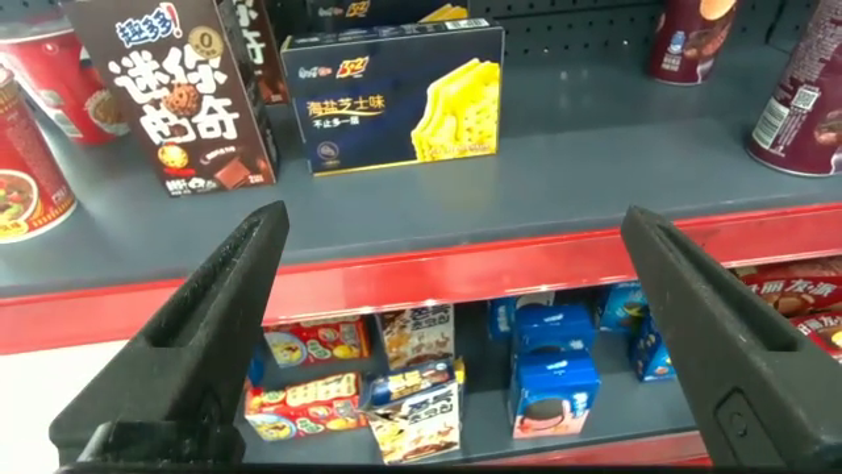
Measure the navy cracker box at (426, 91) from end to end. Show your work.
Real size ≈ 15.5 cm
Edge pixels: (294, 106), (499, 83)
Size in the image = √((499 − 294)² + (106 − 83)²) = 206 px
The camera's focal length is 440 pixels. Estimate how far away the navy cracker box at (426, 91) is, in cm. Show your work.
Distance from the camera = focal length × real size ÷ size in the image = 440 × 15.5 ÷ 206 = 33.1 cm
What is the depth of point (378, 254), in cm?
30.0
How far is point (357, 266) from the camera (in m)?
0.294
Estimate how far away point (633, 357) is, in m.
0.663
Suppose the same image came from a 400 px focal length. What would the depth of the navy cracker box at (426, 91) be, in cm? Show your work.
Distance from the camera = focal length × real size ÷ size in the image = 400 × 15.5 ÷ 206 = 30.1 cm
